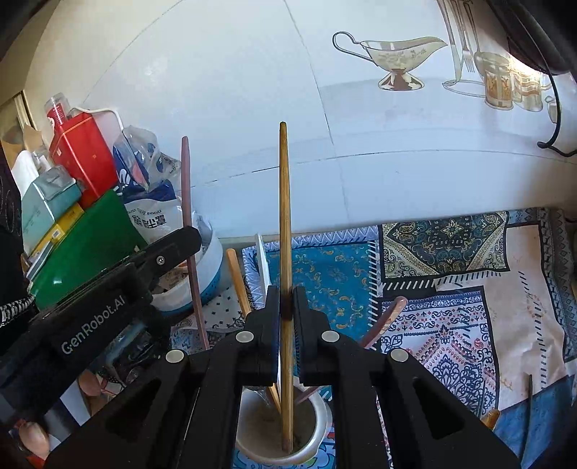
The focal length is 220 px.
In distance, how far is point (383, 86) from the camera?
0.622 ft

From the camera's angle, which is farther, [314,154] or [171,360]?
[314,154]

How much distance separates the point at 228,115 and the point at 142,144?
126mm

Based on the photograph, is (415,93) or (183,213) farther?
(415,93)

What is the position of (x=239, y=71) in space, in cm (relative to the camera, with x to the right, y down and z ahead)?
(-5.3, -20.6, 21.6)

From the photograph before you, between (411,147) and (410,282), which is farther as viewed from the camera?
(410,282)

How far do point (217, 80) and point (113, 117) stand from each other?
247 millimetres

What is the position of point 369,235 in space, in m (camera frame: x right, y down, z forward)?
(0.135, -0.004, 0.325)

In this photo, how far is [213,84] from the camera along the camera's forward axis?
233mm

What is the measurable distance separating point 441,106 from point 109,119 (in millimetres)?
545

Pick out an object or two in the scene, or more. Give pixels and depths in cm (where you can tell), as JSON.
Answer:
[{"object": "tan chopstick", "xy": [285, 223], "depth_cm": 12.8}, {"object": "white cup", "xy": [317, 433]}]

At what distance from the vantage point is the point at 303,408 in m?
0.15

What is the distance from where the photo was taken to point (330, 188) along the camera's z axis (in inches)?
12.24

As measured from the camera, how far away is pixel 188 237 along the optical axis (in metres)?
0.13

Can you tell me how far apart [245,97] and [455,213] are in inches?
13.78

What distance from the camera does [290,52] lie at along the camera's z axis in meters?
0.19

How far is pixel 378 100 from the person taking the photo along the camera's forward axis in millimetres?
205

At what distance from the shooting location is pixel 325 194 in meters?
0.32
